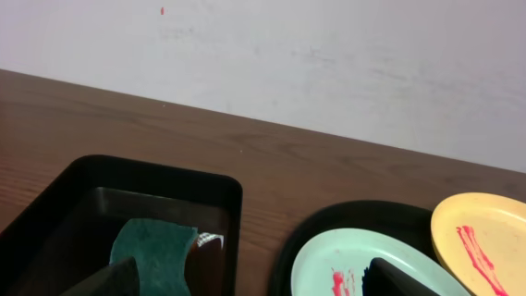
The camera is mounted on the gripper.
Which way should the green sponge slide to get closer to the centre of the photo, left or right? right
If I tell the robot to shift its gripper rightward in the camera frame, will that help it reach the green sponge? no
